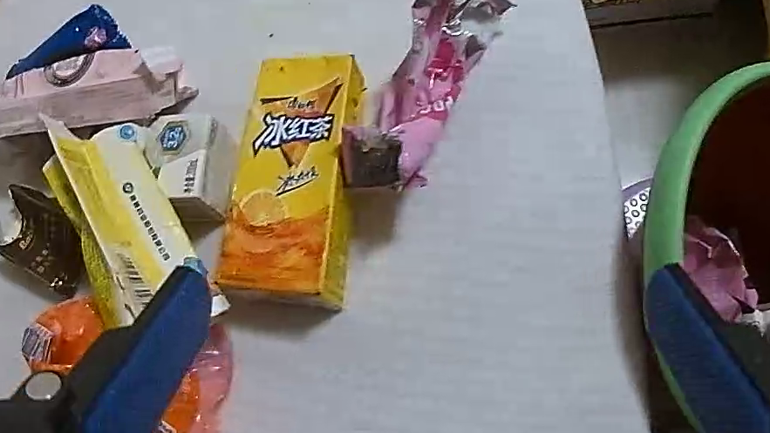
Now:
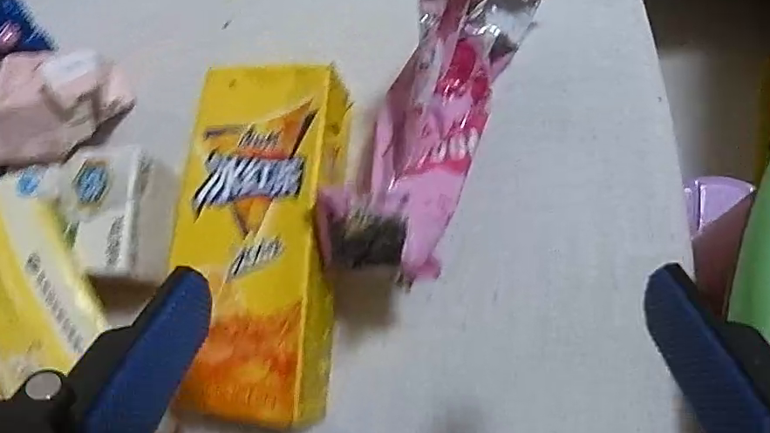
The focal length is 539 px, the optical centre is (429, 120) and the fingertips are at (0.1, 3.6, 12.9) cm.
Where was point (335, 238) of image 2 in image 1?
[355, 158]
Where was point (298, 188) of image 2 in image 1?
[329, 134]
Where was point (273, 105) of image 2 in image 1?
[310, 82]
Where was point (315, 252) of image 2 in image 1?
[339, 175]
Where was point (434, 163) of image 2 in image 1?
[423, 114]
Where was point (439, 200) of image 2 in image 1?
[425, 136]
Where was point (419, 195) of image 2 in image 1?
[411, 132]
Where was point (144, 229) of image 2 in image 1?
[212, 168]
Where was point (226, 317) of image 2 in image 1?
[273, 222]
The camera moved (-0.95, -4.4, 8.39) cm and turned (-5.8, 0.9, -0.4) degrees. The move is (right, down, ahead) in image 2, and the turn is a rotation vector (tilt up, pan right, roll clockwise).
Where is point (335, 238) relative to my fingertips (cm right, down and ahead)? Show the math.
Match in image 1: (355, 158)
Lens distortion: small
Corrected for the turn = (355, 158) rotated by (5.8, -0.9, 0.4) degrees = (346, 103)
Shift in y = 103 - 238 = -135 px
Pixels from centre = 103 - 120 = -17 px
Depth = (focal length × move down - pixels from centre × move ahead) / shift = (539 × (-4.4) - (-17) × 8.39) / (-135) = (-2371.6 - (-142.63)) / (-135) = -2228.97 / (-135) = 16.5 cm
Right of the camera ≈ -3.0 cm
Down from the camera ≈ 3.7 cm
Offset = (right, down, depth) - fingertips = (-3.0, 3.7, 16.5) - (0.1, 3.6, 12.9) = (-3.1, 0.1, 3.6) cm
Would the fingertips close on that exact spot? no
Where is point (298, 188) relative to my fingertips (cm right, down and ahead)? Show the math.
Match in image 1: (329, 134)
Lens distortion: small
Corrected for the turn = (329, 134) rotated by (5.8, -0.9, 0.4) degrees = (320, 79)
Shift in y = 79 - 188 = -109 px
Pixels from centre = 79 - 120 = -41 px
Depth = (focal length × move down - pixels from centre × move ahead) / shift = (539 × (-4.4) - (-41) × 8.39) / (-109) = (-2371.6 - (-343.99)) / (-109) = -2027.61 / (-109) = 18.6 cm
Right of the camera = (x - centre x) × depth / focal length = (298 - 429) × 18.6 / 539 = -4.5 cm
Down from the camera = (y - centre y) × depth / focal length = (188 - 120) × 18.6 / 539 = 2.3 cm
Offset = (right, down, depth) - fingertips = (-4.5, 2.3, 18.6) - (0.1, 3.6, 12.9) = (-4.6, -1.3, 5.7) cm
Would the fingertips close on that exact spot? no
